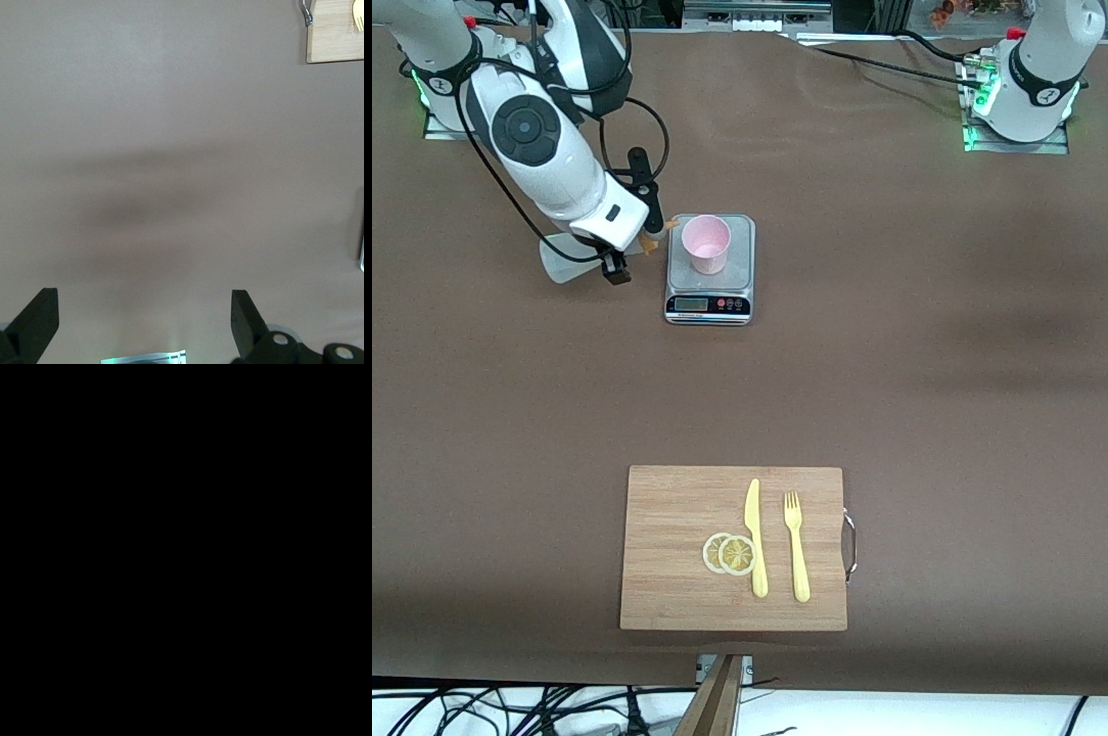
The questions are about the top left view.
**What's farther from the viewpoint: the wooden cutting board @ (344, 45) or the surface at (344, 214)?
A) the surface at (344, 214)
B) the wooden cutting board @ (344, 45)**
A

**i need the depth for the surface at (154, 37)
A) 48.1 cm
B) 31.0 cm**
A

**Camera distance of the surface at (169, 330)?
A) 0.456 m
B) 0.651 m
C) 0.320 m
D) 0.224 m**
B

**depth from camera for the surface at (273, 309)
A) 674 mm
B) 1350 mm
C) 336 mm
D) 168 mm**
A

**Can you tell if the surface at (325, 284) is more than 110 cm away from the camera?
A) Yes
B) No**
B

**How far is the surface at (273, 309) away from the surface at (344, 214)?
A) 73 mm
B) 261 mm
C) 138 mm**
B

